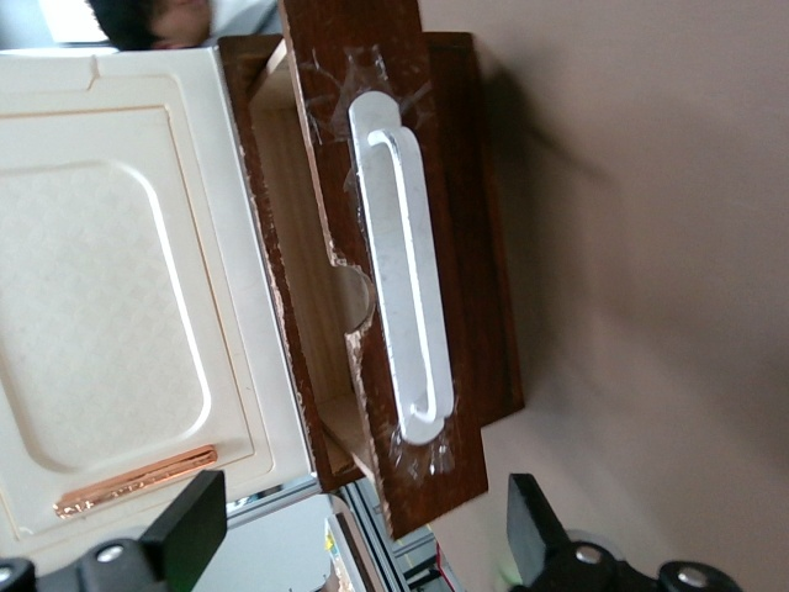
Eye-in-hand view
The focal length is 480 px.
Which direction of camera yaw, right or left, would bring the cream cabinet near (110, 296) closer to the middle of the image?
left
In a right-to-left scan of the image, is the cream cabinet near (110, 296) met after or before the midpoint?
after
